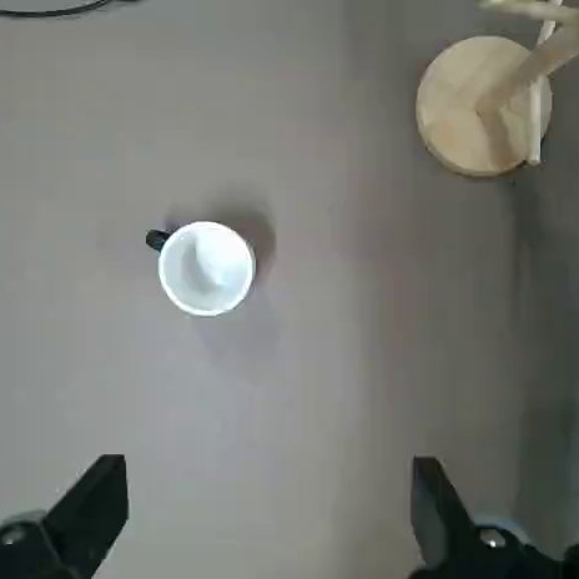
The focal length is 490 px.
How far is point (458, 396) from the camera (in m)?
0.60
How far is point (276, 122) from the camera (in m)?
0.56
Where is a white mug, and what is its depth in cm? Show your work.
Location: (205, 261)
Edges: (160, 277), (255, 259)
Apparent span = √((255 − 160)² + (277 − 259)²) = 97 px
True span ≈ 10.3 cm
Distance from the camera = focal length × true span ÷ apparent span = 490 × 10.3 ÷ 97 = 52.0 cm
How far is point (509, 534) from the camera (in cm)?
11.0
